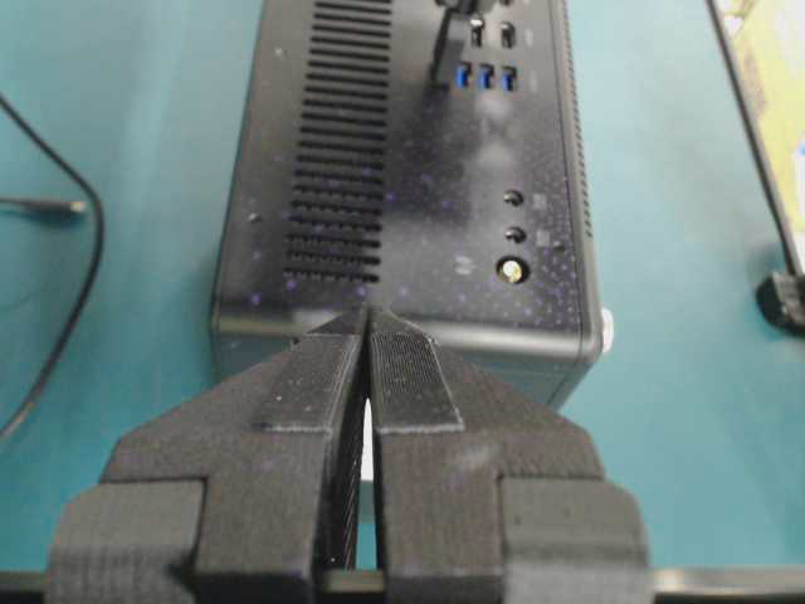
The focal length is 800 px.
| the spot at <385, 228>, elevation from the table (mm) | 194 |
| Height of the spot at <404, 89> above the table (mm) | 195 |
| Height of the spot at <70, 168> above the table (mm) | 0 |
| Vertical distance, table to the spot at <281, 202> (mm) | 193 |
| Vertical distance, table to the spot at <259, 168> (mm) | 194 |
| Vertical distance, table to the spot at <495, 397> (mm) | 314 |
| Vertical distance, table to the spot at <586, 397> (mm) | 0 |
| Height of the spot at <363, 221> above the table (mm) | 194 |
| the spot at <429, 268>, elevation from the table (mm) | 193 |
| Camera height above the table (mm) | 391 |
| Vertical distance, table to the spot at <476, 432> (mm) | 322 |
